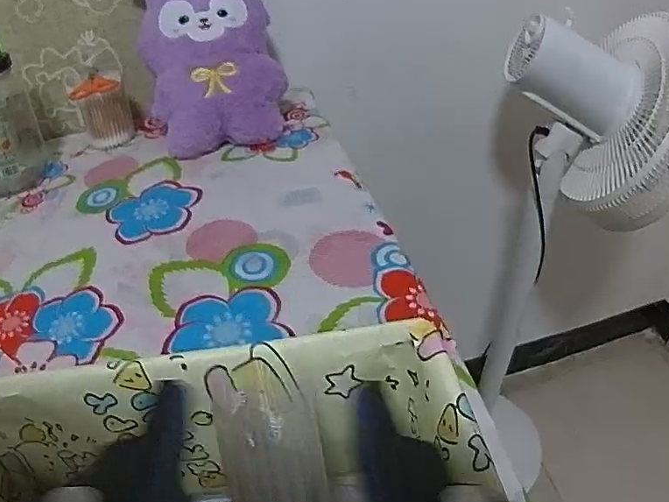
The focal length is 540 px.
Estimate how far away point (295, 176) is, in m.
0.466
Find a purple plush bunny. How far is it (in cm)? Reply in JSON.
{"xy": [201, 38], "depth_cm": 49.5}
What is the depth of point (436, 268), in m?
0.865
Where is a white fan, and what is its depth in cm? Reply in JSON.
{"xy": [639, 101], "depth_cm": 48.9}
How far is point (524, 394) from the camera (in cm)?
107.1
